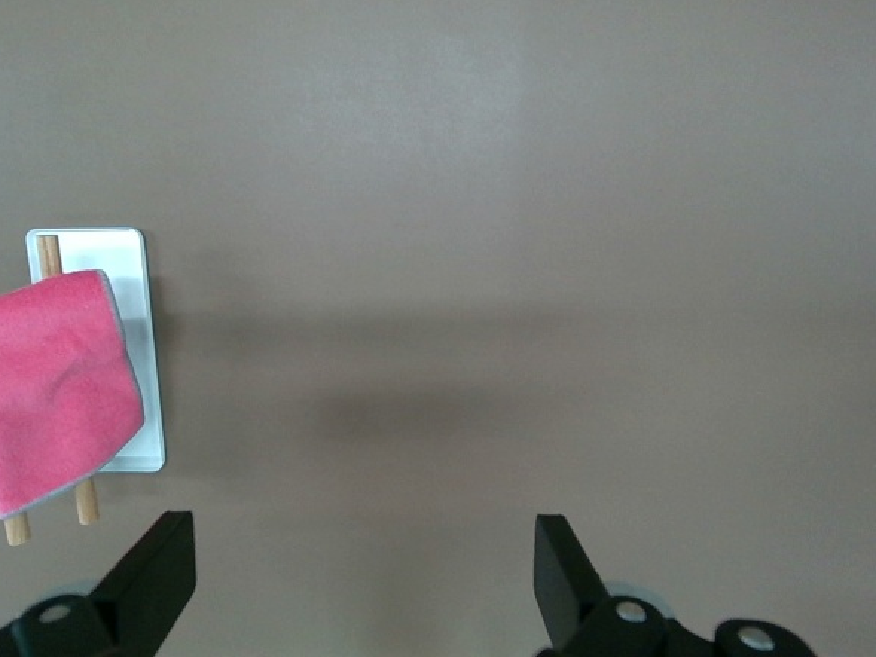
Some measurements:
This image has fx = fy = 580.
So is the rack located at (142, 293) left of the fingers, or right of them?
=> Left.
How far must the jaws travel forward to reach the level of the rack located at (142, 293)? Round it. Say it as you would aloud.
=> Fifteen inches.
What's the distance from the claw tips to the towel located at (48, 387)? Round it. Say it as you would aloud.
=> Fifteen inches.
